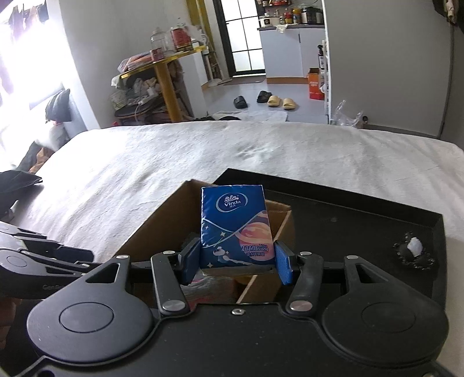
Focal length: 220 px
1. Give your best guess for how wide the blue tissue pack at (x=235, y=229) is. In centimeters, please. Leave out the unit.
4.1
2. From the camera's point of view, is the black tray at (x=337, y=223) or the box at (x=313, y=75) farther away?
box
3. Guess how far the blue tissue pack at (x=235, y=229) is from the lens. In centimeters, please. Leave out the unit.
12.7
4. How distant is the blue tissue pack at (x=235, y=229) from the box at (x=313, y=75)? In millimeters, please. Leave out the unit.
2053
